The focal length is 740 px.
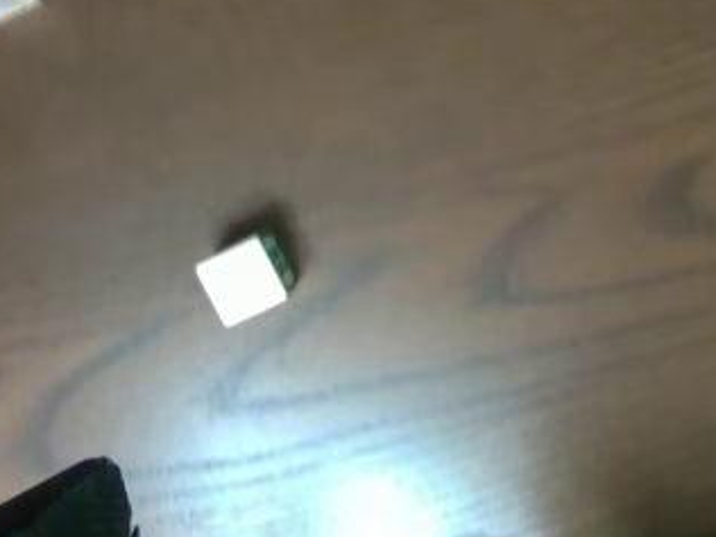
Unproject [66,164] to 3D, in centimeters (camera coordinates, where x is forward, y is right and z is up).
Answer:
(36.1, -13.2, 4.8)

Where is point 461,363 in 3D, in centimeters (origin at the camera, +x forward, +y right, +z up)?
(35.7, 5.1, -4.6)

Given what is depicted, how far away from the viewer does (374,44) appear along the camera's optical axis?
0.338 metres

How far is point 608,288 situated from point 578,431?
0.240 feet

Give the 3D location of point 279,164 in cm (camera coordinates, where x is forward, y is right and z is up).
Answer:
(35.1, -3.5, 4.9)

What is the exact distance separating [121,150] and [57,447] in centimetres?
14.7

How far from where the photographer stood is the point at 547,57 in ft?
1.084

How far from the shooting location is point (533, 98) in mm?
334

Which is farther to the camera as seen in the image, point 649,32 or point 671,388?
point 671,388

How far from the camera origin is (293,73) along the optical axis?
0.344 meters

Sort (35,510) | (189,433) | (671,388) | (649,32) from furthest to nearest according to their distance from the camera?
(189,433)
(671,388)
(649,32)
(35,510)

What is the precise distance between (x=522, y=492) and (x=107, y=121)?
0.266 metres

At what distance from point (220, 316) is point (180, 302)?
1.59 inches

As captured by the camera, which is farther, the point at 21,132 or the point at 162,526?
the point at 162,526

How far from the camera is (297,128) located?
0.348 meters

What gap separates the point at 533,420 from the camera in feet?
1.173

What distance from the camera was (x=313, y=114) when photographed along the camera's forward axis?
0.346m

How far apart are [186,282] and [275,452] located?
0.305 ft

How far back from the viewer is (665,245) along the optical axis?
13.29 inches

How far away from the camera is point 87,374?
376 mm

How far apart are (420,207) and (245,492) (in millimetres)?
165

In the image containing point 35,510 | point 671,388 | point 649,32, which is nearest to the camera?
point 35,510
